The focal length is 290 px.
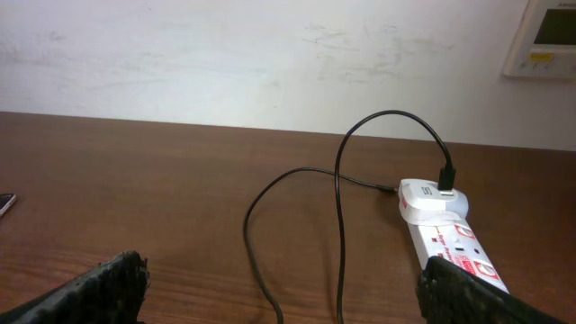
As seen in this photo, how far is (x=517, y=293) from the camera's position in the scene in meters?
0.289

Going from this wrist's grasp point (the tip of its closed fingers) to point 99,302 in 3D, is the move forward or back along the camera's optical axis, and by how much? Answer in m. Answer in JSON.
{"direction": "back", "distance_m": 0.022}

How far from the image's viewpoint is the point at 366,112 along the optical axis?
0.590 metres

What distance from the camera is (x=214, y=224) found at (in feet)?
1.206

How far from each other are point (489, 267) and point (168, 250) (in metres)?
0.336

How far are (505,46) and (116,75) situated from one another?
0.748 metres

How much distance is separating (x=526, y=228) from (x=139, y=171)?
0.562 m

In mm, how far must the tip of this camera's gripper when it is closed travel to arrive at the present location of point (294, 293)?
211

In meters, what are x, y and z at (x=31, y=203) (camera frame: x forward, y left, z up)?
(0.395, 0.347, -0.058)

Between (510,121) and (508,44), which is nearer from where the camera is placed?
(508,44)

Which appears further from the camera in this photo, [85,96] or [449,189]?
[85,96]

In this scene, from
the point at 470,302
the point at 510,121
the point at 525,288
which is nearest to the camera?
the point at 470,302

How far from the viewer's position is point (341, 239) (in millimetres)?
347

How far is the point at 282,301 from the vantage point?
0.276m

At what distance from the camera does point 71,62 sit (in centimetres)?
61.4

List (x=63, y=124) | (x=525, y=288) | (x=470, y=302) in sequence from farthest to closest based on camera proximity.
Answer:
(x=63, y=124)
(x=525, y=288)
(x=470, y=302)

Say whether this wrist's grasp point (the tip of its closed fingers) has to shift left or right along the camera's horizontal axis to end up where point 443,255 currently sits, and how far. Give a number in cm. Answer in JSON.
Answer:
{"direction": "right", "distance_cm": 16.2}

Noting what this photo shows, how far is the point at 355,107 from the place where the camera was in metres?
0.587

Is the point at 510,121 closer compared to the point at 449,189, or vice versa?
the point at 449,189

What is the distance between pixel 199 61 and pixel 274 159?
0.257 m

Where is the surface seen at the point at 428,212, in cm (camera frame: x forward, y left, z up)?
(32.8, -16.2, -5.8)

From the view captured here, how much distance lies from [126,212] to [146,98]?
33.5 cm

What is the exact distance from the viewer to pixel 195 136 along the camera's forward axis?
1.949ft

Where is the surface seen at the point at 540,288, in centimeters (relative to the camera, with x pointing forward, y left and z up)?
(29.5, -25.9, -12.9)

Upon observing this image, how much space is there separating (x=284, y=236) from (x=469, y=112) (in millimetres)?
455

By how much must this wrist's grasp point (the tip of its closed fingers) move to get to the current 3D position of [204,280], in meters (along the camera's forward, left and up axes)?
(0.200, 0.081, -0.085)

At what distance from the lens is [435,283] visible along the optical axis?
87mm
